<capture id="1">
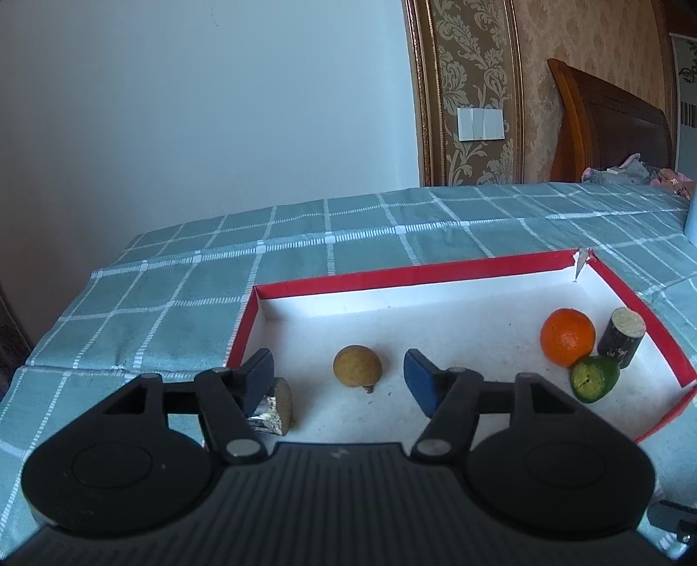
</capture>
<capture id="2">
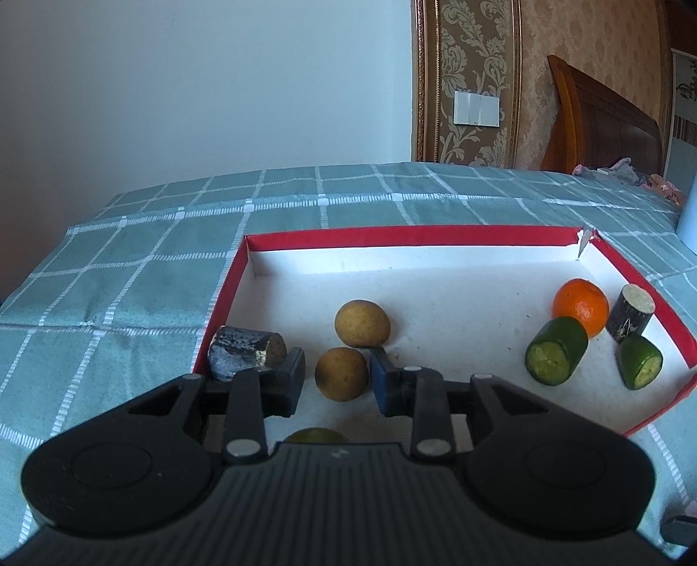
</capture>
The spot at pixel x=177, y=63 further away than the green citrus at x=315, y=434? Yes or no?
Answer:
yes
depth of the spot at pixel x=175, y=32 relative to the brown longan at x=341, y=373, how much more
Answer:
The spot at pixel x=175, y=32 is farther by 13.2 inches.
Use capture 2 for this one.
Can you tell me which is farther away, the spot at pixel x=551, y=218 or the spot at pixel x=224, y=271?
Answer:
The spot at pixel x=551, y=218 is further.
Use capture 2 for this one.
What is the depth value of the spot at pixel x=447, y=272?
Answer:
The spot at pixel x=447, y=272 sits about 9.6 inches away.
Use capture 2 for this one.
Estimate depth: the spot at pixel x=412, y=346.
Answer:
About 7.3 inches from the camera.
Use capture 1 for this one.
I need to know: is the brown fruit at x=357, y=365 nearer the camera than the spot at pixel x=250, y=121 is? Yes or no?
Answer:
yes
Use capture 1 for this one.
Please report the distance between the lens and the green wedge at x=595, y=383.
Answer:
The depth is 5.9 inches.
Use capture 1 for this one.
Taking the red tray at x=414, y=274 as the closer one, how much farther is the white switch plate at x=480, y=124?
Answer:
Depth difference is 19.1 inches.
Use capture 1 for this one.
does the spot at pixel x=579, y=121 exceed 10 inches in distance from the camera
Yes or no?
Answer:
yes
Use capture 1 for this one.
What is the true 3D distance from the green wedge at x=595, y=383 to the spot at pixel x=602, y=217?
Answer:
They're about 15.9 inches apart.
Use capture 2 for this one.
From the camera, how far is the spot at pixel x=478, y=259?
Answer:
Approximately 9.9 inches.
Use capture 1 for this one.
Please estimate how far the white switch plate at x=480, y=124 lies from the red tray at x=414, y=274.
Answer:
approx 27.8 inches
